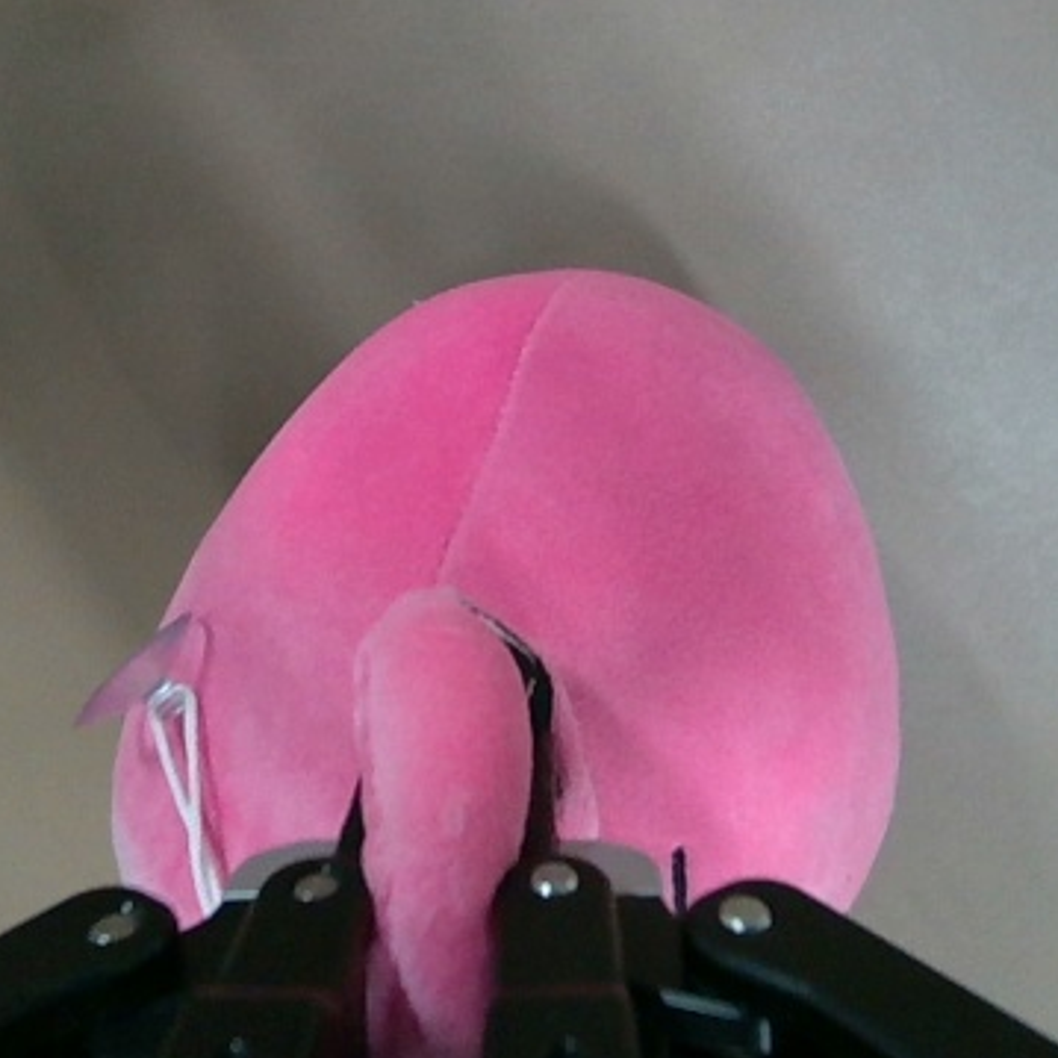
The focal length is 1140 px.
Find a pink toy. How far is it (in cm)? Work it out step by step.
Pixel: (573, 458)
Opposite edges: (117, 834), (855, 506)
Span in pixels = sqrt((855 - 117)^2 + (834 - 506)^2) = 808 px
Physical span: about 14.2 cm
Distance from the camera = focal length * physical span / span in pixels = 1140 * 14.2 / 808 = 20.0 cm
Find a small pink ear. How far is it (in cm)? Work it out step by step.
Pixel: (443, 723)
Opposite edges: (366, 831), (523, 831)
Span in pixels = 523 - 366 = 157 px
Physical span: about 1.6 cm
Distance from the camera = focal length * physical span / span in pixels = 1140 * 1.6 / 157 = 11.6 cm
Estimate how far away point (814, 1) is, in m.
0.344
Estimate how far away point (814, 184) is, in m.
0.348
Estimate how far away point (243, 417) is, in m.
0.403
